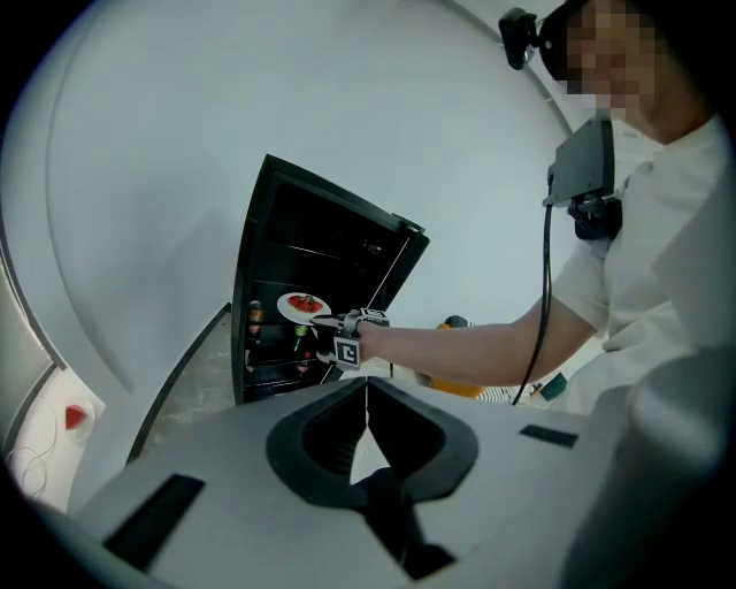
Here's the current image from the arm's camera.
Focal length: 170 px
The surface at (465,267) sits 1.214 meters from the camera.
Measured from the camera, the surface at (522,312) is 1.626 meters away.
The distance between the lens and the surface at (511,291) is 1.424 meters.
